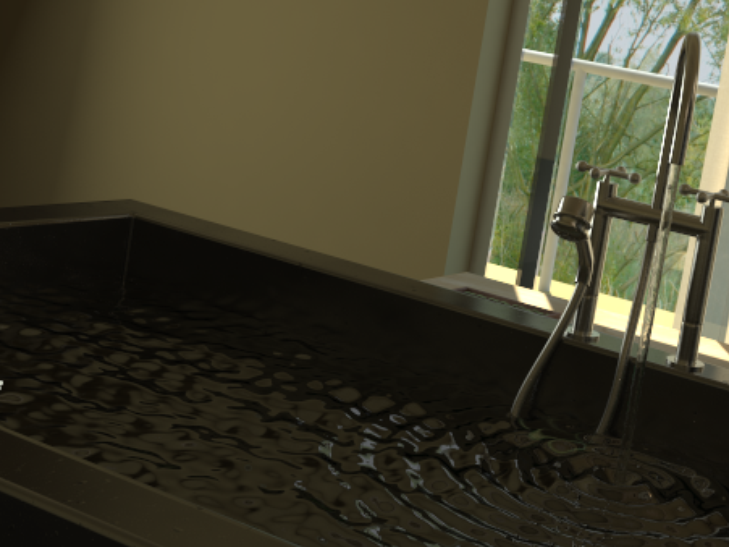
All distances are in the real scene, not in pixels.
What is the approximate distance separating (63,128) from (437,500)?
4.25m

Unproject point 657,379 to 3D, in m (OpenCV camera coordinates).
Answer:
(0.40, 0.15, 1.96)

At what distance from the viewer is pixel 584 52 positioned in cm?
457

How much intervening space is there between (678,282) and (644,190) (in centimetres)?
31

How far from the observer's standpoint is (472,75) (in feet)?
15.1

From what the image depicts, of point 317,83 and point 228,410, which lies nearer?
point 228,410

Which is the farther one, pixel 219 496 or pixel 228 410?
pixel 228 410

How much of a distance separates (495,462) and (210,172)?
3555 millimetres

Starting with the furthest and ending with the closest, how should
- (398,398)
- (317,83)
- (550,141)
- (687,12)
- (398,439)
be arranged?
1. (317,83)
2. (550,141)
3. (687,12)
4. (398,398)
5. (398,439)

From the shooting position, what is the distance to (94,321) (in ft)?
7.24

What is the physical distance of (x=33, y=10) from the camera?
224 inches

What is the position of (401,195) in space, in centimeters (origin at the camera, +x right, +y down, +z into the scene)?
(12, -26, 481)

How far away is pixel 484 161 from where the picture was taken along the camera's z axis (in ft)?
15.7

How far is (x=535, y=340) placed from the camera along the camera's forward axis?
2061 mm

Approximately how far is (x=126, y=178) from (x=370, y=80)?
115cm

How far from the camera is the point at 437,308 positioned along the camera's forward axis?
7.06 ft

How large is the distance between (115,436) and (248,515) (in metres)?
0.26

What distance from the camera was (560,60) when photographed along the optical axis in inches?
182

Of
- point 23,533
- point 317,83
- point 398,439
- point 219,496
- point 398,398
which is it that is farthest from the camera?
point 317,83

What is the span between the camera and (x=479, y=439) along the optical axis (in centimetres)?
192

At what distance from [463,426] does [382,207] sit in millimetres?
2943

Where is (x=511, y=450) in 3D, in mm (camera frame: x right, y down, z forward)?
(194, 232, 1900)
